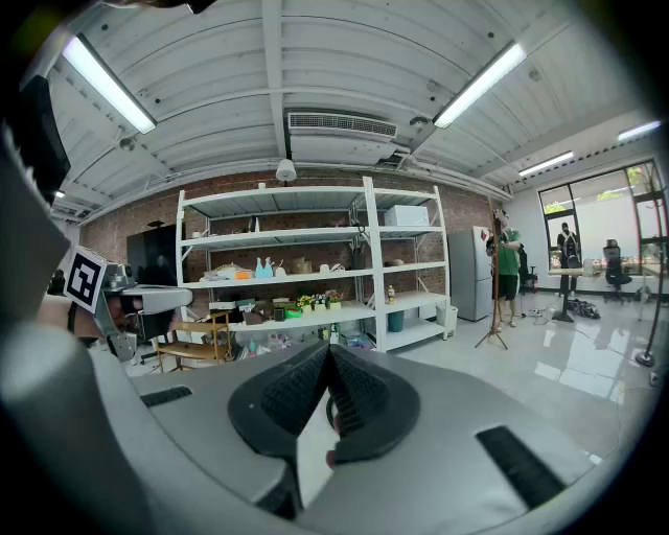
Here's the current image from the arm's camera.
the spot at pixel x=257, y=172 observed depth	195 centimeters
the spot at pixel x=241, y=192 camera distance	132 centimeters
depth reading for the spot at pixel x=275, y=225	199 centimeters
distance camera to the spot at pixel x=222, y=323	139 centimeters
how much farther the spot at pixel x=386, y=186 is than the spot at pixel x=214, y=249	43 centimeters
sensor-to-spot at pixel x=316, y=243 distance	208 centimeters
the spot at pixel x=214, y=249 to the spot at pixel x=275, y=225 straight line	88 centimeters
